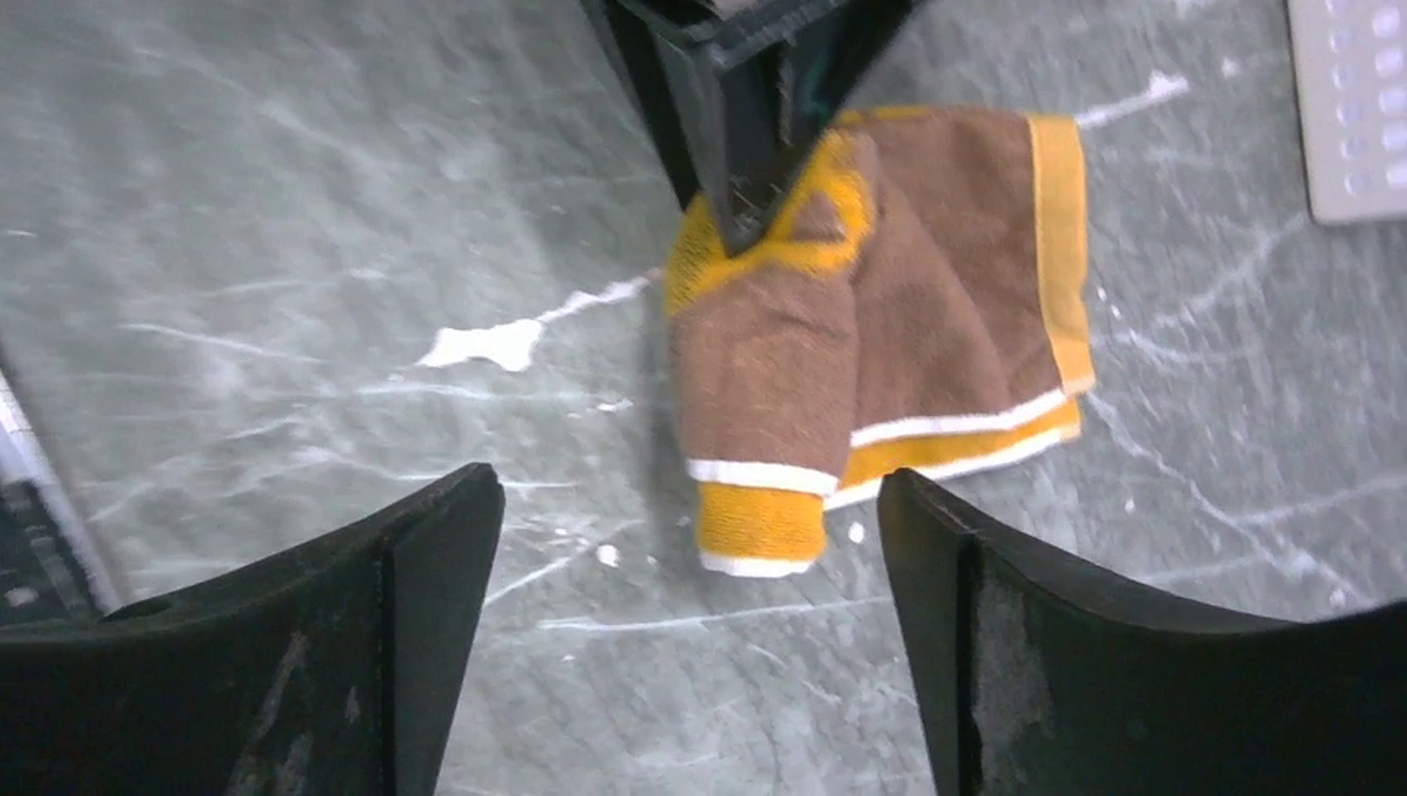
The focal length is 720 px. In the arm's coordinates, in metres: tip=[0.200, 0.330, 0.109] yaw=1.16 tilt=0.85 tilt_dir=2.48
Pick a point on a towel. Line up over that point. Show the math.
Towel: at (881, 339)
Spot straight below the gripper: (618, 434)
Gap right in the picture ≈ 0.086 m
Gap up in the picture ≈ 0.032 m
Picture right, in the arm's axes = (cos(yaw), sin(yaw)) = (cos(1.16), sin(1.16)) = (0.399, 0.917)
Picture up, in the arm's axes = (-sin(yaw), cos(yaw)) = (-0.917, 0.399)
Move = gap right × picture right + gap up × picture up = 0.086 × (0.399, 0.917) + 0.032 × (-0.917, 0.399) = (0.005, 0.092) m
New position = tip + move = (0.200, 0.330) + (0.005, 0.092) = (0.205, 0.422) m
Length of the move = √(0.005² + 0.092²) = 0.092 m
Already lined up (within 0.02 m)? 0.092 ≥ 0.02, so no
